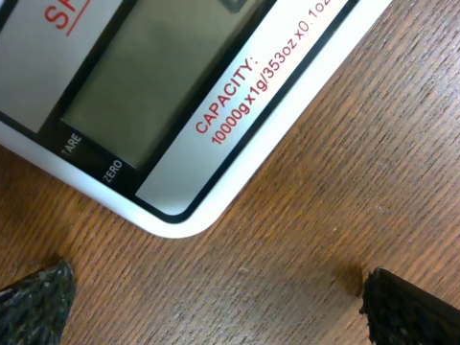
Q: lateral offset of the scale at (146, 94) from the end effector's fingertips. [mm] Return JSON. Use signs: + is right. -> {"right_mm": -16}
